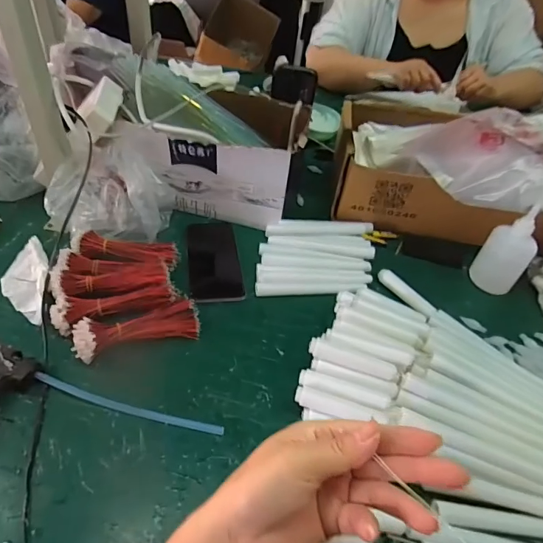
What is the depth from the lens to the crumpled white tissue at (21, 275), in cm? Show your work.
Edges: (37, 237), (26, 319)
Real size across the line of sight ≈ 10.7 cm
Size in the image = √((37 - 26)² + (319 - 237)²) = 83 px
Focal length ≈ 410 px
Distance from the camera = focal length · real size / size in the image = 410 · 10.7 / 83 = 52.9 cm
